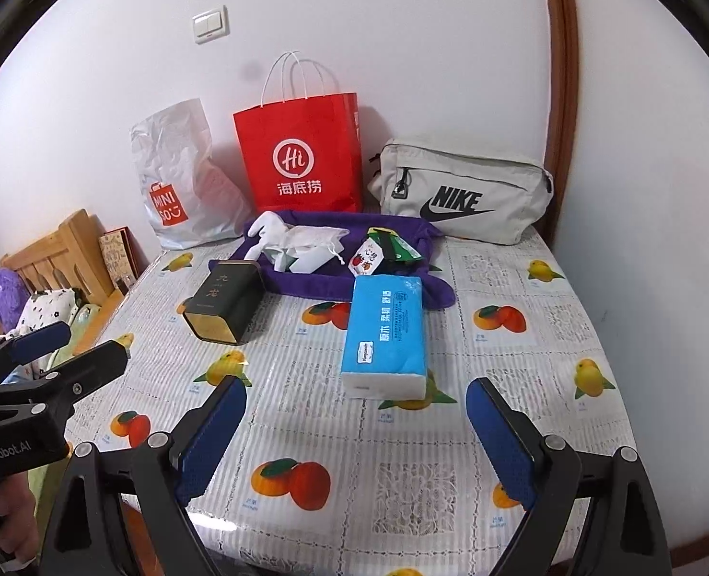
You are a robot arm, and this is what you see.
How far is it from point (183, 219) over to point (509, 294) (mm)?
638
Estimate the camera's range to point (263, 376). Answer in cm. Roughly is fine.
35
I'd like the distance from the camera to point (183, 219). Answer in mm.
538
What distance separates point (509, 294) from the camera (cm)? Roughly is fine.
43
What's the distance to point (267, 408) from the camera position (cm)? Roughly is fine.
31
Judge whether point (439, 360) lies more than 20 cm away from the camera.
Yep
